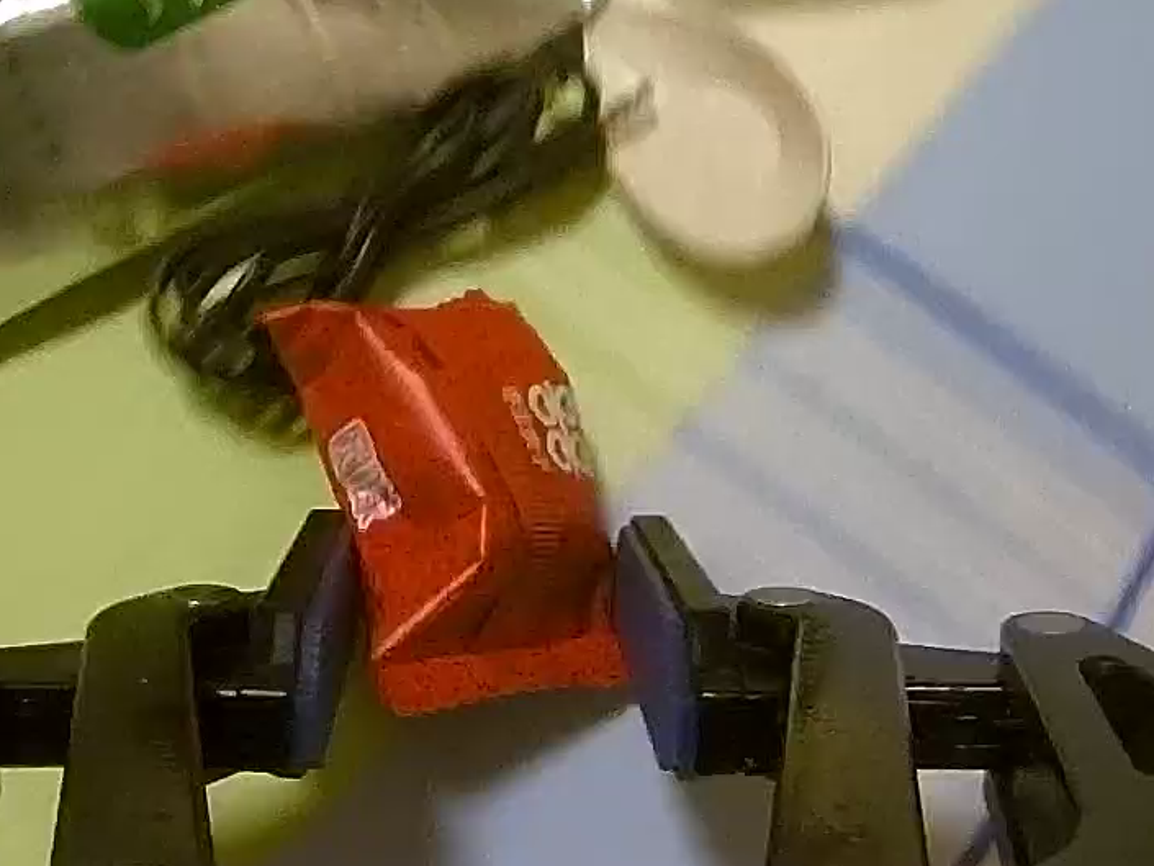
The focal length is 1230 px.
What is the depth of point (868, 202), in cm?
20.6
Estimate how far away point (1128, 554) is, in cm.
17.1
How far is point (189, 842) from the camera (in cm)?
6.3
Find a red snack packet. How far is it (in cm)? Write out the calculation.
Position in the image: (439, 416)
Endpoints: (404, 310), (522, 691)
Apparent span = √((522 - 404)² + (691 - 310)²) = 399 px
True span ≈ 4.7 cm
Distance from the camera = focal length · true span / apparent span = 1230 · 4.7 / 399 = 14.5 cm
